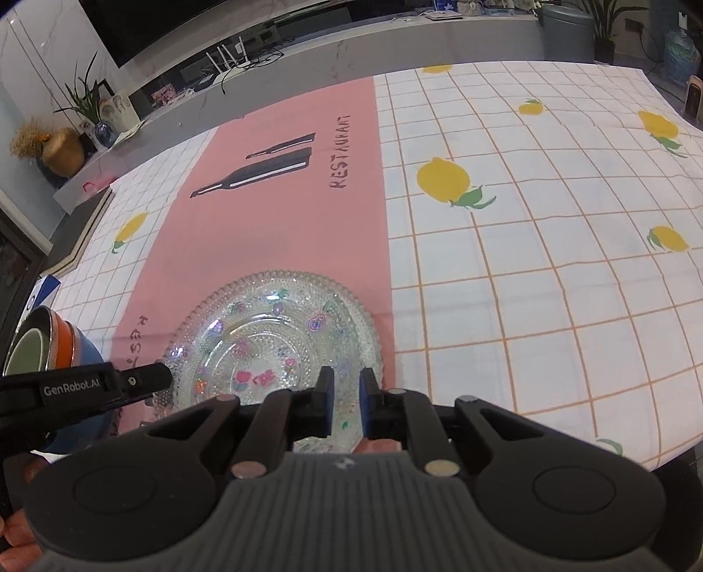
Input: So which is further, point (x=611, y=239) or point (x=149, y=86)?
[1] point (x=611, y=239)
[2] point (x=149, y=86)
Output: 2
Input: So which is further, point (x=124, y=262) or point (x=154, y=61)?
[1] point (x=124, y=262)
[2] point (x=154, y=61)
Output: 2
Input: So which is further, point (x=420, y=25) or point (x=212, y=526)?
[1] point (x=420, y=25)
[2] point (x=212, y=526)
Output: 1
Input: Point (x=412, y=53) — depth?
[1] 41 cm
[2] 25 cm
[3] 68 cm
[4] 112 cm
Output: 4
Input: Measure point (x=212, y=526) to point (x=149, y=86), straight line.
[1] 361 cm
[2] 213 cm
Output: 2
